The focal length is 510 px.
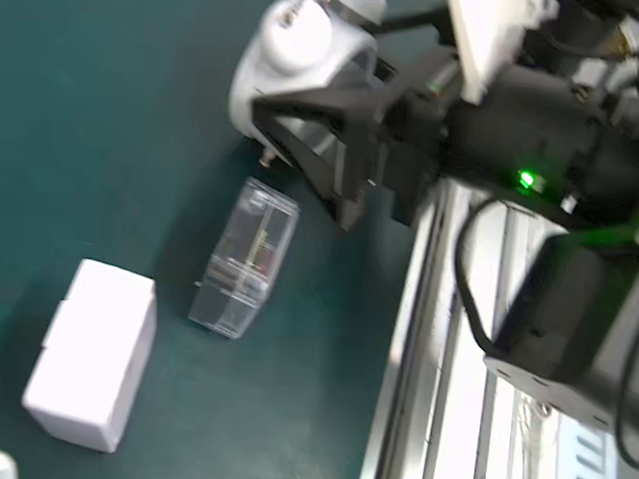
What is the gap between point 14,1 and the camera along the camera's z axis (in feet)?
1.015

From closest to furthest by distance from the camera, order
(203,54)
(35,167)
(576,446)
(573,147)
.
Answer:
(573,147), (35,167), (576,446), (203,54)

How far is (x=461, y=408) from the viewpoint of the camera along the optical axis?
299mm

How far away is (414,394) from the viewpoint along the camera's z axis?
0.963ft

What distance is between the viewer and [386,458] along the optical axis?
10.68 inches

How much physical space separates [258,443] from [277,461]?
0.041 ft

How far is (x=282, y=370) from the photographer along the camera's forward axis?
270 millimetres

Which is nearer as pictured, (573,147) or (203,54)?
(573,147)

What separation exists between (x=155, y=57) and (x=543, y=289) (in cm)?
26.6

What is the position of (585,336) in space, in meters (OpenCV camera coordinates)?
(0.090, 0.033, 0.193)

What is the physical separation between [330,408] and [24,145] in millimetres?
218

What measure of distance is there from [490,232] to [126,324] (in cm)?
26.5

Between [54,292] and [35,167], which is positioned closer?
[54,292]

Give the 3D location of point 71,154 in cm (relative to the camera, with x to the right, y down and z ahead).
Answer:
(-14.4, -4.6, 27.7)

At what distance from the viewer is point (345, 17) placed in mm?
267

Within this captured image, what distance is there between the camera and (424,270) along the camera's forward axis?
33.9 centimetres

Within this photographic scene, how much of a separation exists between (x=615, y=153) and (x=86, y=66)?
0.933 feet

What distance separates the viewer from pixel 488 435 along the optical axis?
0.973 feet

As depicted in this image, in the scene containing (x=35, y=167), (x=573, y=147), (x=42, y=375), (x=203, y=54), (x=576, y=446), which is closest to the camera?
(x=42, y=375)

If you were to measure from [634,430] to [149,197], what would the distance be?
242mm

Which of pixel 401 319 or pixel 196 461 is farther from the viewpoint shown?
pixel 401 319

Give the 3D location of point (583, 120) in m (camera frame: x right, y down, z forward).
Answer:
(0.102, -0.044, 0.226)

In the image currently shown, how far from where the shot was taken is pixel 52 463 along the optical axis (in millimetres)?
205
